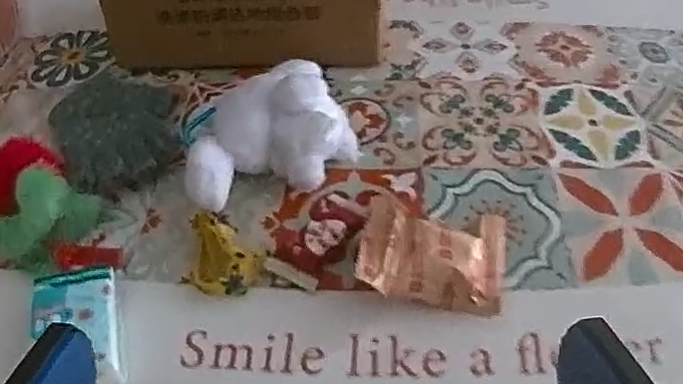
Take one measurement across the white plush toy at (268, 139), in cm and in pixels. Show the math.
Physical size ≈ 10.9 cm
Edge pixels: (184, 180), (338, 106)
Size in the image = √((338 − 184)² + (180 − 106)²) = 171 px
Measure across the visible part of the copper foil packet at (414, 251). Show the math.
Physical size ≈ 8.6 cm
Edge pixels: (359, 240), (504, 269)
Size in the image = √((504 − 359)² + (269 − 240)²) = 148 px
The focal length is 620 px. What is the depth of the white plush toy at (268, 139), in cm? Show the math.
Depth = focal length × physical size ÷ size in the image = 620 × 10.9 ÷ 171 = 39.5 cm
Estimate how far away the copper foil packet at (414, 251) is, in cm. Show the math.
Depth = focal length × physical size ÷ size in the image = 620 × 8.6 ÷ 148 = 36.0 cm
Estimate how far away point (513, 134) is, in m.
0.442
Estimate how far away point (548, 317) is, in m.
0.331
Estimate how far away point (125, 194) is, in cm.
42.5
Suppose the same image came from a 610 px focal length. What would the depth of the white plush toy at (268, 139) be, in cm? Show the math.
Depth = focal length × physical size ÷ size in the image = 610 × 10.9 ÷ 171 = 38.9 cm
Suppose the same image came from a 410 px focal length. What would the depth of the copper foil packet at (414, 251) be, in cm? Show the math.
Depth = focal length × physical size ÷ size in the image = 410 × 8.6 ÷ 148 = 23.8 cm
